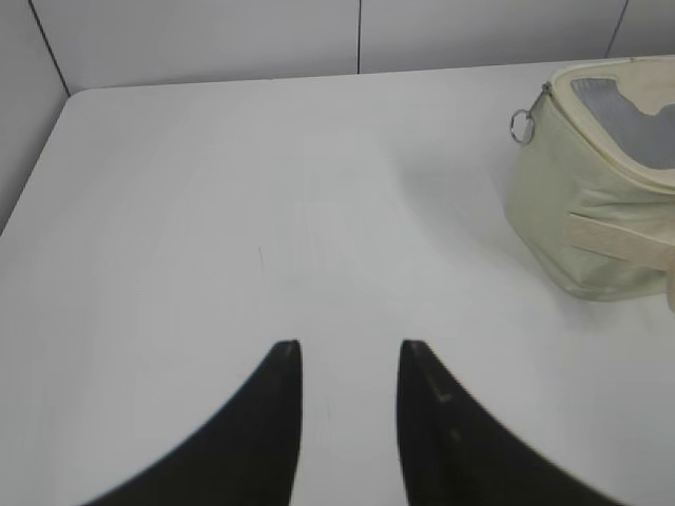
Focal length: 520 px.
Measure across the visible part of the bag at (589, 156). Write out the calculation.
True span ≈ 20.0 cm
Opposite edges: (589, 63), (589, 299)
Span in pixels = 299 − 63 = 236 px
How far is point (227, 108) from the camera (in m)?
0.70
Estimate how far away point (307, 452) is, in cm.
36.8
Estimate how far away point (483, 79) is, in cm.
72.4
